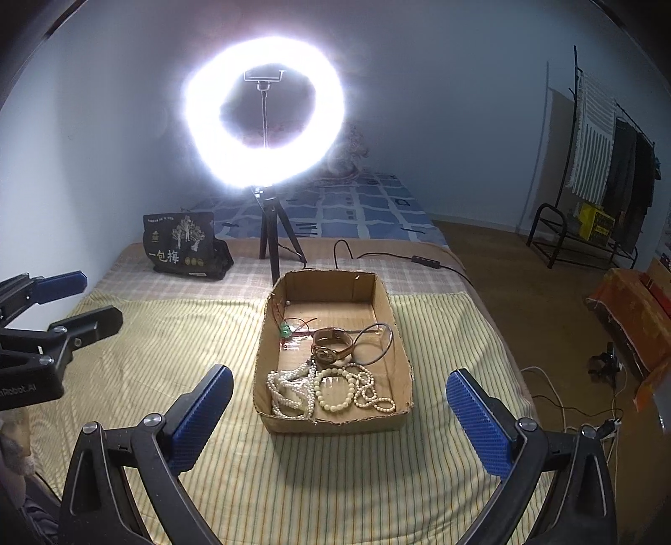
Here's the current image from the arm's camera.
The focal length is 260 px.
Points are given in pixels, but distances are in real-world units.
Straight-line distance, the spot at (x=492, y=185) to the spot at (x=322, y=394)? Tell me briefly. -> Close to 1968mm.
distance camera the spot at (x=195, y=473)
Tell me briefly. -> About 215mm from the camera.
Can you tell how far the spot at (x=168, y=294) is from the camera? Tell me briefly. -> Roughly 471mm from the viewpoint.
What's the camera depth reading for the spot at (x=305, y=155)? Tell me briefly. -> It's roughly 407mm from the lens.
